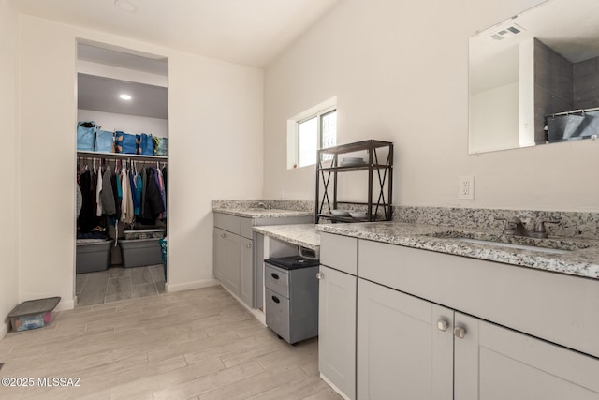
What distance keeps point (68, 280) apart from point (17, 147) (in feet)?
4.14

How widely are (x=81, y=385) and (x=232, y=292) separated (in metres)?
1.38

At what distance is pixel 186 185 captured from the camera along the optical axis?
10.7 feet

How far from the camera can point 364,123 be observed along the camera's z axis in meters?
2.13

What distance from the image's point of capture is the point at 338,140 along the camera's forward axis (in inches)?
95.0

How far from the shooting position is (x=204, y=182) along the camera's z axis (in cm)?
338

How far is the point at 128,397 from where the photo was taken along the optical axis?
59.0 inches

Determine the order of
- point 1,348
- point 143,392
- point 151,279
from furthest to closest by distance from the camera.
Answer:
point 151,279 > point 1,348 > point 143,392

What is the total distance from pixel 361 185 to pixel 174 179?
213 cm

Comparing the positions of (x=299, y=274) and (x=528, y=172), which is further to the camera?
(x=299, y=274)

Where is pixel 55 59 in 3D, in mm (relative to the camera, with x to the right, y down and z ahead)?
(-2252, -1297, 2678)

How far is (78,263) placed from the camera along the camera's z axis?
3811mm

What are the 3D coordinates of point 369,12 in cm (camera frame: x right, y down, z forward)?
(50, -135, 209)

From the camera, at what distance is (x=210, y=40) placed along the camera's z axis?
9.82ft

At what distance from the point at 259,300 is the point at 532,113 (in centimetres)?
214

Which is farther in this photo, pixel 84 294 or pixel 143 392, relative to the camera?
pixel 84 294

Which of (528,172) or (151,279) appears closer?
(528,172)

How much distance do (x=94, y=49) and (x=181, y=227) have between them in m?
2.14

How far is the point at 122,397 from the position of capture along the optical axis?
150 centimetres

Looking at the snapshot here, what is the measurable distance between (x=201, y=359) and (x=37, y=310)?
154cm

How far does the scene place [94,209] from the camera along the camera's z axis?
158 inches

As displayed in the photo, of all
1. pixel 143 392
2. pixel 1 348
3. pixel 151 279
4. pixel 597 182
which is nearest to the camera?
pixel 597 182

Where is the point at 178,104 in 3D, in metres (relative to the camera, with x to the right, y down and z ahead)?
(-1.34, -1.06, 3.22)
